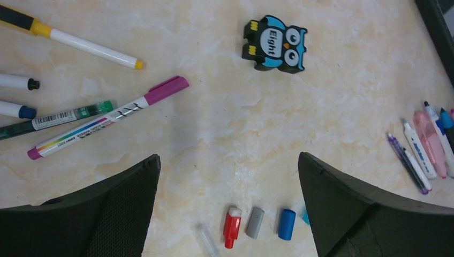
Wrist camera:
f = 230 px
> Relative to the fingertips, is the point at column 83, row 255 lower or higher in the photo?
Lower.
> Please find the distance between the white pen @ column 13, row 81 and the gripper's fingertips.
17.9 centimeters.
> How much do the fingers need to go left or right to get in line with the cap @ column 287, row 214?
6.4 centimeters to the right.
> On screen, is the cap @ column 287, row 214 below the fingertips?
Yes.
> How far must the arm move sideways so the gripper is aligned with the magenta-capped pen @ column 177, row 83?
5.0 centimeters to the left.
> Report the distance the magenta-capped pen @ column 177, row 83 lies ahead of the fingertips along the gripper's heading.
9.1 centimeters.
